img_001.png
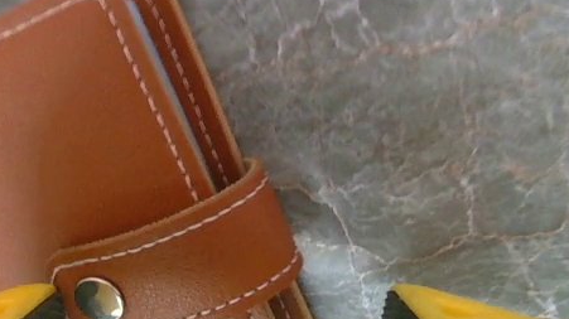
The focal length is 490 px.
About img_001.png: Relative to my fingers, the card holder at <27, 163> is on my left.
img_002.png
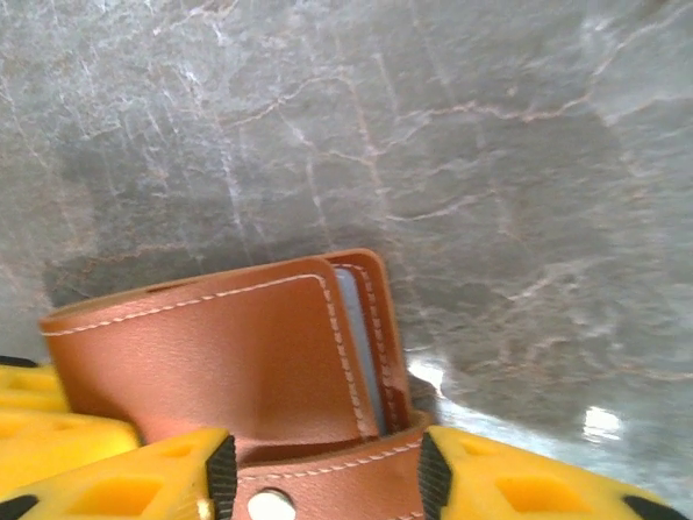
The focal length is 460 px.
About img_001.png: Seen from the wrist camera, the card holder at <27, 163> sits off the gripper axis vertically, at 27 millimetres up.
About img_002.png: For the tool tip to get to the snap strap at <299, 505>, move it 6 millimetres to the left, 14 millimetres down and 3 millimetres back.
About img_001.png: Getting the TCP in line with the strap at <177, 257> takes 8 millimetres to the left and 16 millimetres up.
